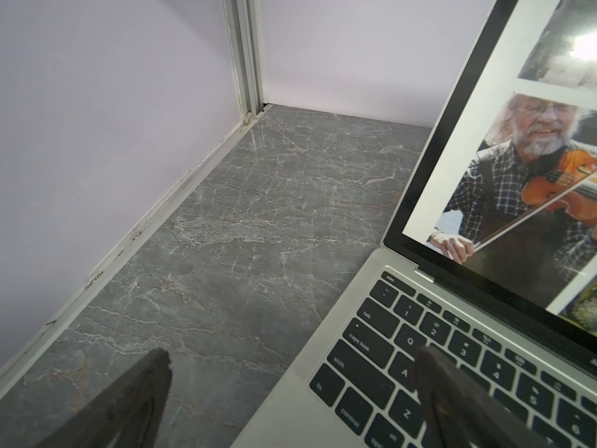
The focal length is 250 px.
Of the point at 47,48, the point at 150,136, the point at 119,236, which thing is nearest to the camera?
the point at 47,48

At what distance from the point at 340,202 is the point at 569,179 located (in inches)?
6.45

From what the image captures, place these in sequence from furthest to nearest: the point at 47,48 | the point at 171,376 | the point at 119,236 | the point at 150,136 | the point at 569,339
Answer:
the point at 150,136 → the point at 119,236 → the point at 47,48 → the point at 569,339 → the point at 171,376

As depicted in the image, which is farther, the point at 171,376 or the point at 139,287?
the point at 139,287

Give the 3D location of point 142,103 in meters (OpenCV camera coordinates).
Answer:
(-0.185, -0.134, 0.287)

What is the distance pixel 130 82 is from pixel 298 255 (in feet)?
0.851

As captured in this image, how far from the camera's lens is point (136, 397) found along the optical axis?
7.9 cm

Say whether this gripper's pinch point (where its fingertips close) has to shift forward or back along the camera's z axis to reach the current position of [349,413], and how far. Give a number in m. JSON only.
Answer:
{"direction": "forward", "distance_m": 0.056}

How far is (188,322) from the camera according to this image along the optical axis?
192mm

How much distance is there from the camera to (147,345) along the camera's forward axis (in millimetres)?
182

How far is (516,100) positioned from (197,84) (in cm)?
36.5

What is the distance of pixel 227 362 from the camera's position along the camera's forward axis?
17.4cm

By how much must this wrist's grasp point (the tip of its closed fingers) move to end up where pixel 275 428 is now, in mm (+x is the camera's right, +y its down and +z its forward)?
(-9, 63, 53)

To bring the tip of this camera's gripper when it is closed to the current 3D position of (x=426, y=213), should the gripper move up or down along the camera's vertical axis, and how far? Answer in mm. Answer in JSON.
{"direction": "up", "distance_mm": 57}

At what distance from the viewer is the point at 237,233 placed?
249 millimetres

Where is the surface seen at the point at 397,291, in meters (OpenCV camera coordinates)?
(0.077, 0.049, 0.202)

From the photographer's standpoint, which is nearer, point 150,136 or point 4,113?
point 4,113

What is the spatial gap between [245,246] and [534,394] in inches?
8.68

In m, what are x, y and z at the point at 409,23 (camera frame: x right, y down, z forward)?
(0.150, -0.256, 0.347)

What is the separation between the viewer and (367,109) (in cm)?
43.4

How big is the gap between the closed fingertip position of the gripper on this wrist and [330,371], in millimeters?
84

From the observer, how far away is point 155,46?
0.288 m

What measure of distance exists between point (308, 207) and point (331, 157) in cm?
9.2

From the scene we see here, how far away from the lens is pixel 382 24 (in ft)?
1.173

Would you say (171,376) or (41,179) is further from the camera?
(41,179)

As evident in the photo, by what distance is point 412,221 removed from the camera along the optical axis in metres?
0.210

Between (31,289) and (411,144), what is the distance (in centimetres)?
43.9
